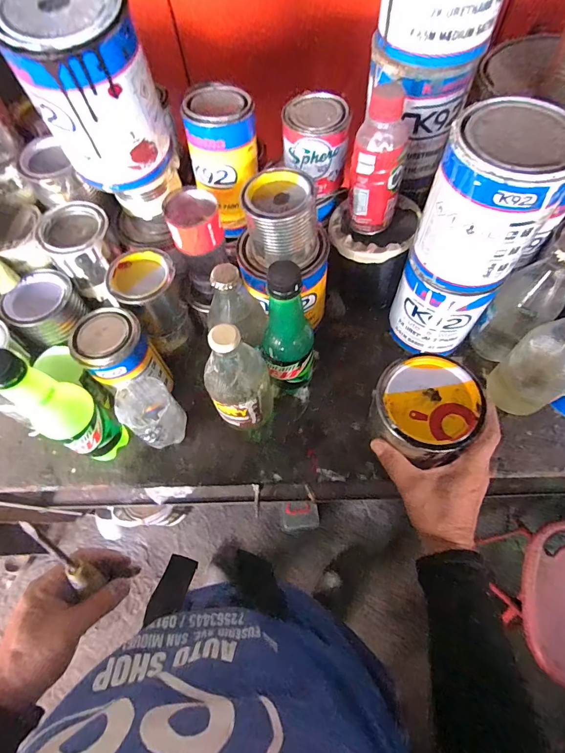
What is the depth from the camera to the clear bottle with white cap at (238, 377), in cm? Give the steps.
Edges: (213, 326), (261, 427)
True span across the line of sight ≈ 11.6 cm
Apparent span = √((261 - 213)² + (427 - 326)²) = 112 px
Focal length ≈ 390 px
Depth = focal length × true span / apparent span = 390 × 11.6 / 112 = 40.4 cm
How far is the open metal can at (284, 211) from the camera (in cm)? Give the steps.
Edges: (266, 168), (266, 268)
True span across the line of sight ≈ 10.4 cm
Apparent span = 268 - 168 = 100 px
Depth = focal length × true span / apparent span = 390 × 10.4 / 100 = 40.6 cm
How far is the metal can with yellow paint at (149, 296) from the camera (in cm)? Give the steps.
Edges: (120, 256), (191, 339)
True span across the line of sight ≈ 13.1 cm
Apparent span = √((191 - 120)² + (339 - 256)²) = 109 px
Depth = focal length × true span / apparent span = 390 × 13.1 / 109 = 46.9 cm
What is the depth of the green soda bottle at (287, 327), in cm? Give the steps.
Edges: (290, 261), (285, 391)
True span across the line of sight ≈ 13.8 cm
Apparent span = √((290 - 285)² + (391 - 261)²) = 130 px
Depth = focal length × true span / apparent span = 390 × 13.8 / 130 = 41.4 cm
